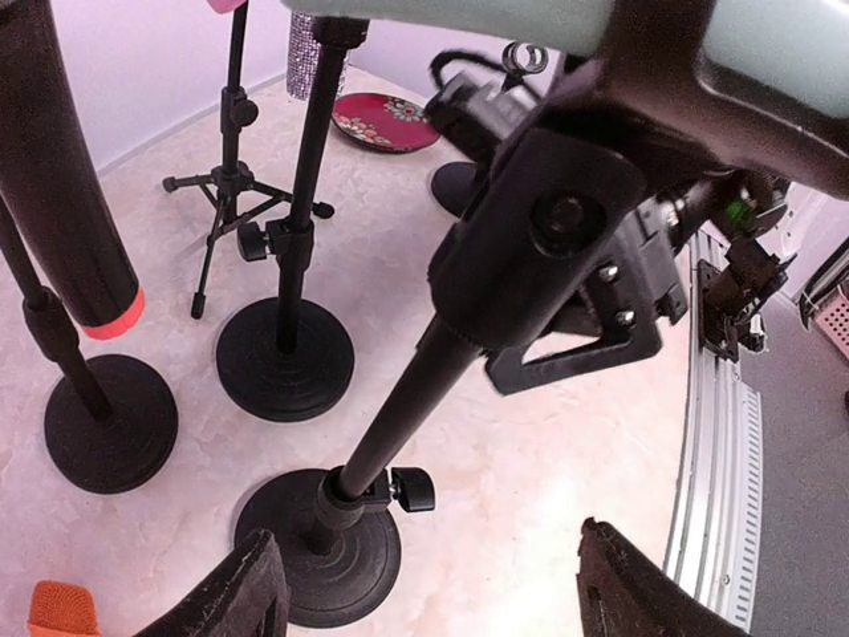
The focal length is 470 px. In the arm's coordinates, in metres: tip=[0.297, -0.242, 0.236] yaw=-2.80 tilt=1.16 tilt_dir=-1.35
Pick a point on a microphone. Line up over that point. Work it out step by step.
Microphone: at (51, 193)
Spot straight below the gripper: (342, 610)
Offset right in the image: about -0.126 m
Offset up in the image: about 0.083 m
Image right, in the arm's axes = (cos(yaw), sin(yaw)) = (cos(-2.80), sin(-2.80)) = (-0.942, -0.335)
Image up, in the arm's axes = (-sin(yaw), cos(yaw)) = (0.335, -0.942)
Move = offset right * image right + offset up * image up = -0.126 * (-0.942, -0.335) + 0.083 * (0.335, -0.942) = (0.146, -0.036) m
Goal = tip + move = (0.297, -0.242) + (0.146, -0.036) = (0.443, -0.278) m
Length of the move = sqrt(0.146^2 + (-0.036)^2) = 0.150 m
Lined up to begin with (within 0.02 m)? 0.150 >= 0.02, so no
